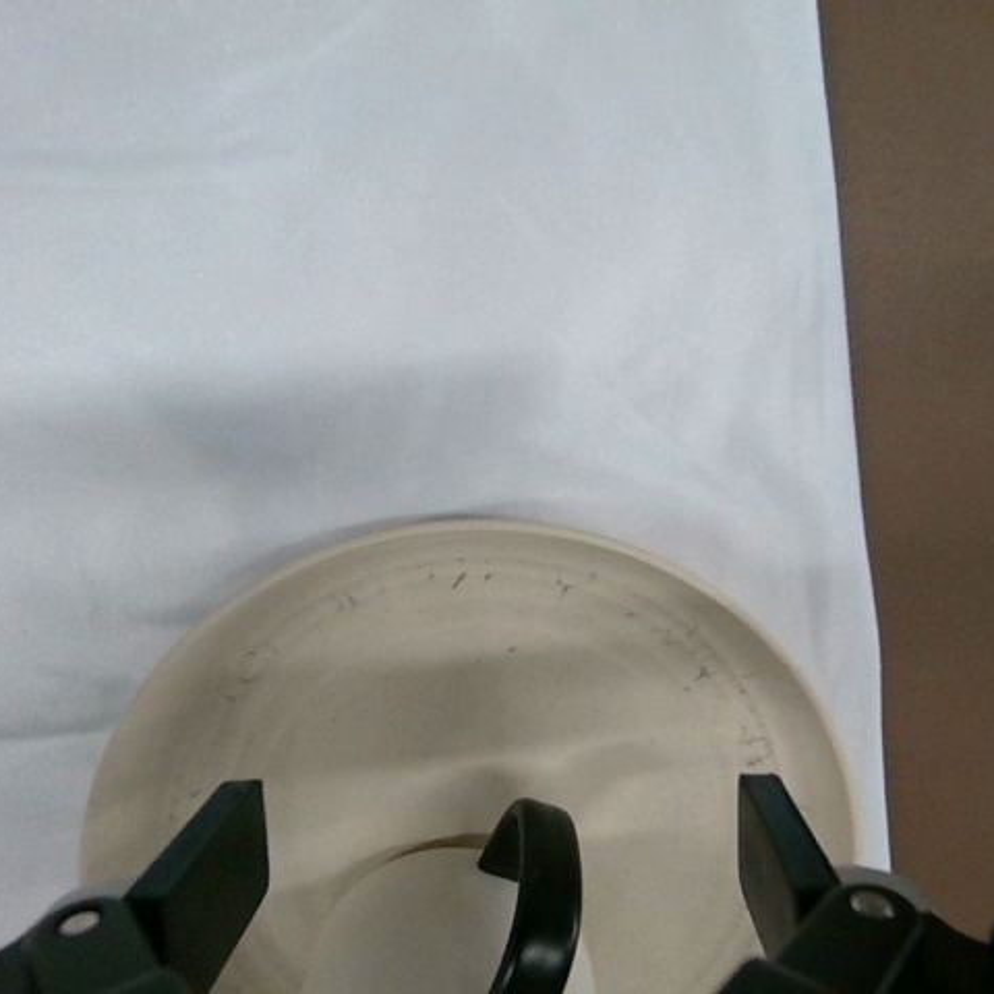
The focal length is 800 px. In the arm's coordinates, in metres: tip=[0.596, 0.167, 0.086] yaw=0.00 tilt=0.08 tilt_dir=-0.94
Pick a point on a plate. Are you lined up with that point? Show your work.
Plate: pixel (419, 678)
Going straight down, the gripper lands at: (505, 647)
Offset right in the picture ~ -0.027 m
Offset up in the picture ~ -0.009 m
Picture right, in the arm's axes = (cos(yaw), sin(yaw)) = (cos(0.00), sin(0.00)) = (1.000, 0.000)
Picture up, in the arm's axes = (-sin(yaw), cos(yaw)) = (0.000, 1.000)
Move = offset right * picture right + offset up * picture up = -0.027 * (1.000, 0.000) + (-0.009) * (0.000, 1.000) = (-0.027, -0.009) m
Target = tip + move = (0.596, 0.167) + (-0.027, -0.009) = (0.569, 0.158) m
Distance to move = sqrt((-0.027)**2 + (-0.009)**2) = 0.028 m
Lined up (within 0.02 m)? 0.028 >= 0.02, so no
